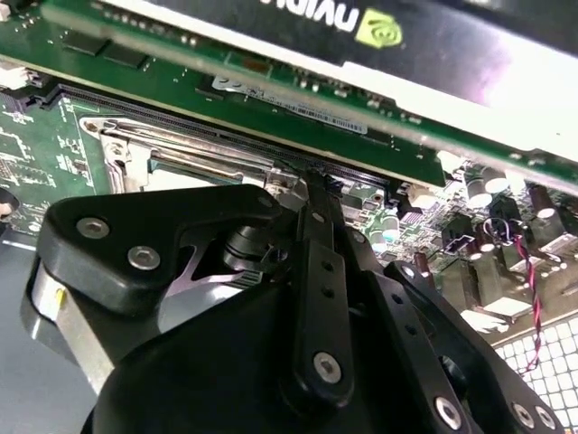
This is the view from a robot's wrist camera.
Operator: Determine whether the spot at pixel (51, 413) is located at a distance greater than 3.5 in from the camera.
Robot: yes
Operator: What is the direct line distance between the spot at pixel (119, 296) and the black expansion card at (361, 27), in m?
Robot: The distance is about 0.061 m.
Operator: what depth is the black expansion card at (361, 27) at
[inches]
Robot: Roughly 1.5 in.
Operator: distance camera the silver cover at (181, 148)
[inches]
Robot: 5.8 in from the camera.
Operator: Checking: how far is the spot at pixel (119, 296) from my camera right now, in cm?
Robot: About 6.7 cm from the camera.
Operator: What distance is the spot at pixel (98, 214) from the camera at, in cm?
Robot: I'd say 7.6 cm.
